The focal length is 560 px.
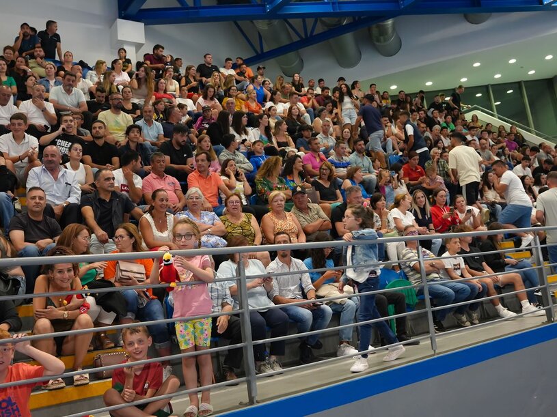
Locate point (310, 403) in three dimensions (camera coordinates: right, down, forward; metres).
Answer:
(0.19, 1.12, 3.20)

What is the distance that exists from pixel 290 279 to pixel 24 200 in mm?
2865

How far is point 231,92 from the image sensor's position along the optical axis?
34.5ft

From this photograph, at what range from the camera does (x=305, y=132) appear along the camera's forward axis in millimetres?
9379

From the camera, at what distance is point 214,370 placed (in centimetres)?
400

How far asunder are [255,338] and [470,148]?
6067mm

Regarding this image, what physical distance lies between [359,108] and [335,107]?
1.79 feet

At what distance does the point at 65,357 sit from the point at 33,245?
1162 millimetres

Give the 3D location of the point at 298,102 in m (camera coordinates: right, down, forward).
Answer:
(0.41, -2.19, 11.40)

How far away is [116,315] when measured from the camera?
4.02m

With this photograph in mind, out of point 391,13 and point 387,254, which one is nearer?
point 387,254

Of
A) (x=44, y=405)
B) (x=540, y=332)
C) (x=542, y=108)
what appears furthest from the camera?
(x=542, y=108)

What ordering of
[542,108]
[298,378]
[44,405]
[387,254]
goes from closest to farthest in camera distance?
[44,405]
[298,378]
[387,254]
[542,108]

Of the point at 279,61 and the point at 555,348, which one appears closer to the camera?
the point at 555,348

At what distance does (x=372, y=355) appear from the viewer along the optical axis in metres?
4.55

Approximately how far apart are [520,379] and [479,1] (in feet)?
39.2

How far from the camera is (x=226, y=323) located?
392cm

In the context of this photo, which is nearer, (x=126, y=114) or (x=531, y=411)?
(x=531, y=411)

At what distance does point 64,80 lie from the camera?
26.2ft

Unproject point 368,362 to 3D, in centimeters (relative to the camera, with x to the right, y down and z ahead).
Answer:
(67, 115, 415)

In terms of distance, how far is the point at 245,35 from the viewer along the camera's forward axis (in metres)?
15.3

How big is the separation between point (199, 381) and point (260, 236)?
2329mm

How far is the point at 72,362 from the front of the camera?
3616 mm
